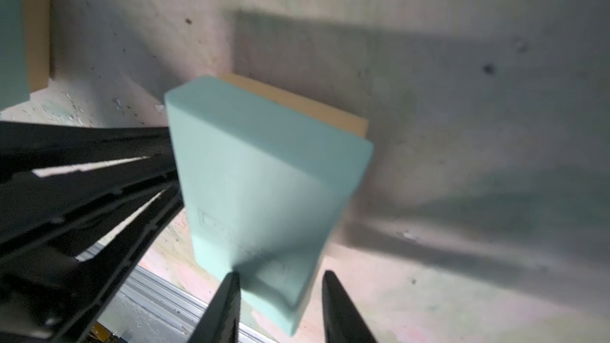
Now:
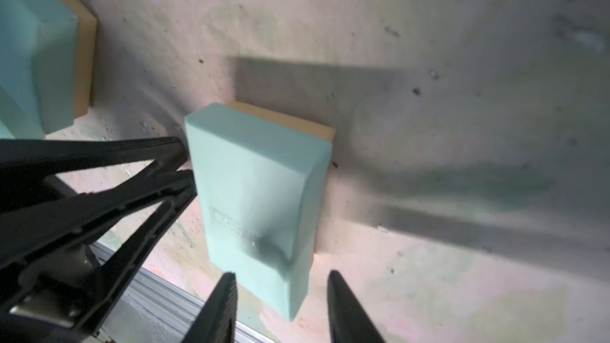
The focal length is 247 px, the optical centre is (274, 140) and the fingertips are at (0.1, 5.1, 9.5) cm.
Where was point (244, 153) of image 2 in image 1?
[253, 153]
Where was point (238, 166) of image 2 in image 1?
[240, 166]
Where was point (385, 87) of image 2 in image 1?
[444, 61]
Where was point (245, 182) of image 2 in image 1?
[249, 187]
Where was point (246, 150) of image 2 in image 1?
[255, 150]
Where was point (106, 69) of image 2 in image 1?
[67, 29]
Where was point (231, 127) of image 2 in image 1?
[232, 113]
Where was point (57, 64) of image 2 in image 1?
out of view
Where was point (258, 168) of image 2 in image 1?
[272, 174]
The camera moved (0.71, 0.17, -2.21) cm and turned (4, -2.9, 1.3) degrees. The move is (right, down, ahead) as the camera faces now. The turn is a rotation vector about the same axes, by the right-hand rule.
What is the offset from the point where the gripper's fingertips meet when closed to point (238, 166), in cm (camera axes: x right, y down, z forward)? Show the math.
In image 1: (240, 166)
Lens distortion: small
Without the rotation = (240, 166) rotated by (-4, 2.9, -1.3) degrees = (253, 184)
Shift in y = 184 − 166 = 18 px
Pixels from centre = 184 − 140 = 44 px
Depth = (focal length × move down − pixels from centre × move ahead) ÷ shift = (247 × 0.17 − 44 × (-2.21)) ÷ 18 = (41.99 − (-97.24)) ÷ 18 = 139.23 ÷ 18 = 7.7 cm
Right of the camera = (x − centre x) × depth ÷ focal length = (238 − 274) × 7.7 ÷ 247 = -1.1 cm
Down from the camera = (y − centre y) × depth ÷ focal length = (166 − 140) × 7.7 ÷ 247 = 0.8 cm
Offset = (right, down, depth) − fingertips = (-1.1, 0.8, 7.7) − (0.1, 5.1, 9.5) = (-1.2, -4.3, -1.8) cm
Would the fingertips close on that exact spot? no
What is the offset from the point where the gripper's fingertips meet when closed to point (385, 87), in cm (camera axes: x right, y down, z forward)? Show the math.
In image 1: (444, 61)
Lens distortion: small
Without the rotation = (444, 61) rotated by (-4, 2.9, -1.3) degrees = (458, 73)
Shift in x = 458 − 385 = 73 px
Pixels from centre = 458 − 274 = 184 px
Depth = (focal length × move right − pixels from centre × move ahead) ÷ shift = (247 × 0.71 − 184 × (-2.21)) ÷ 73 = (175.37 − (-406.64)) ÷ 73 = 582.01 ÷ 73 = 8.0 cm
Right of the camera = (x − centre x) × depth ÷ focal length = (385 − 274) × 8.0 ÷ 247 = 3.6 cm
Down from the camera = (y − centre y) × depth ÷ focal length = (87 − 140) × 8.0 ÷ 247 = -1.7 cm
Offset = (right, down, depth) − fingertips = (3.6, -1.7, 8.0) − (0.1, 5.1, 9.5) = (3.5, -6.8, -1.5) cm
Would the fingertips close on that exact spot? no
